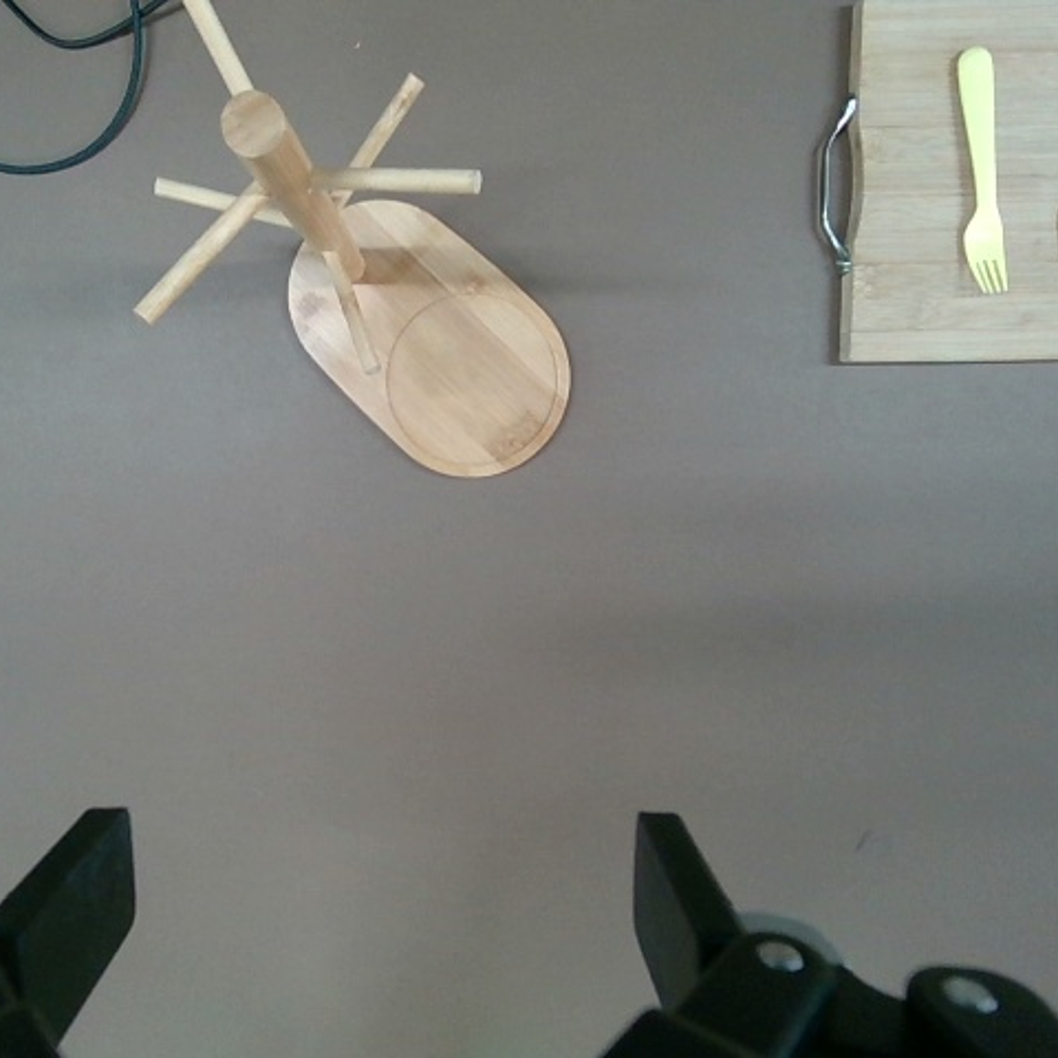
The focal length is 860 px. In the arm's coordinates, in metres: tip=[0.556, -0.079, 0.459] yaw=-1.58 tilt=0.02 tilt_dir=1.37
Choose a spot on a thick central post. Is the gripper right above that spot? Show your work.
Thick central post: at (256, 126)
Spot straight below the gripper: (436, 570)
Error right in the image ≈ -0.056 m
Error up in the image ≈ 0.202 m
Image right, in the arm's axes = (cos(yaw), sin(yaw)) = (cos(-1.58), sin(-1.58)) = (-0.009, -1.000)
Image up, in the arm's axes = (-sin(yaw), cos(yaw)) = (1.000, -0.009)
Move = error right × image right + error up × image up = -0.056 × (-0.009, -1.000) + 0.202 × (1.000, -0.009) = (0.203, 0.054) m
Target = tip + move = (0.556, -0.079) + (0.203, 0.054) = (0.759, -0.025) m
Distance to move = √(0.203² + 0.054²) = 0.210 m
Lined up (within 0.02 m)? 0.210 ≥ 0.02, so no
